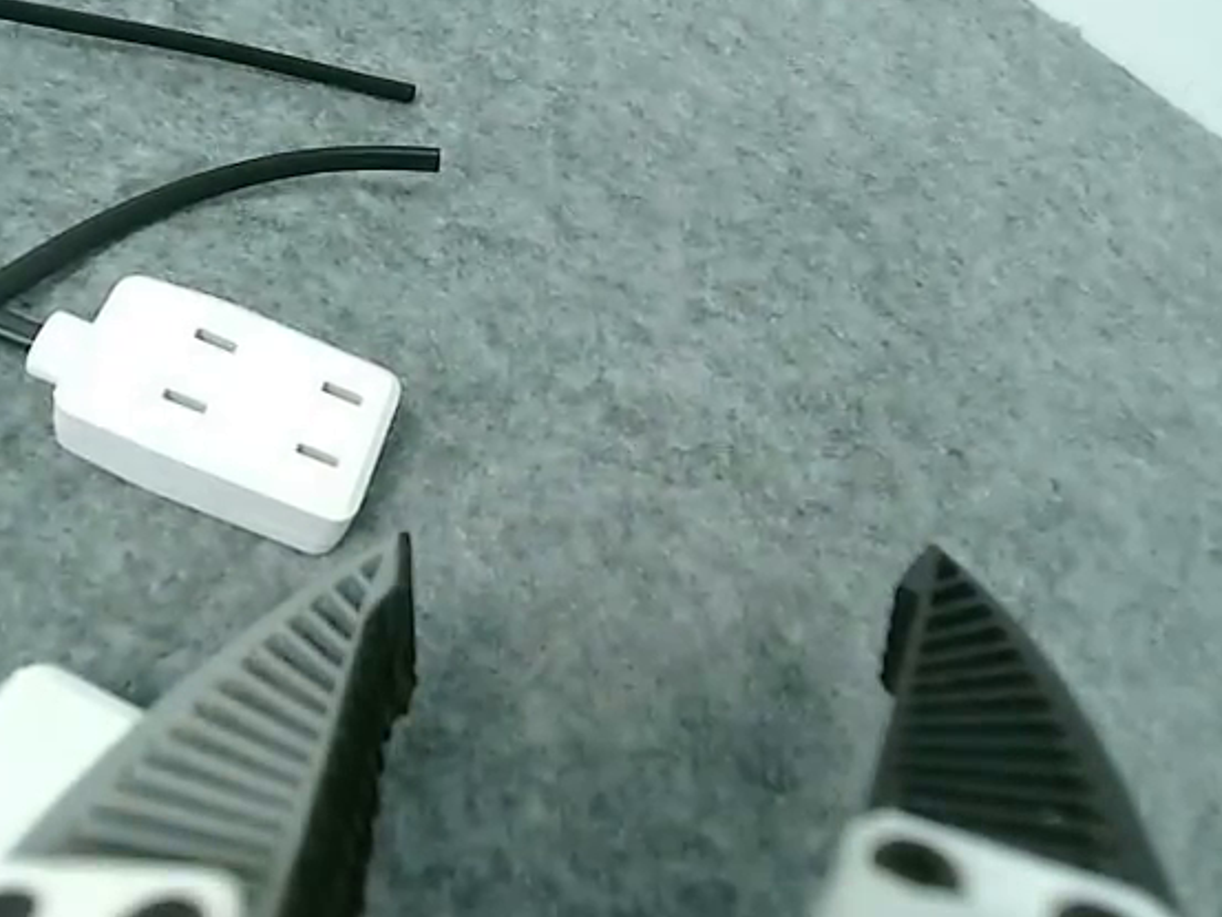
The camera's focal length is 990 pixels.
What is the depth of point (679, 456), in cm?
20.7
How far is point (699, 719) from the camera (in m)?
0.180
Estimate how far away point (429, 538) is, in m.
0.179
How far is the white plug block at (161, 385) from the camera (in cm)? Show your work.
True size ~ 5.6 cm
Edge pixels: (38, 337), (371, 468)
Size in the image = sqrt((371 - 38)**2 + (468 - 337)**2) = 358 px
Distance from the camera = focal length * true size / size in the image = 990 * 5.6 / 358 = 15.5 cm
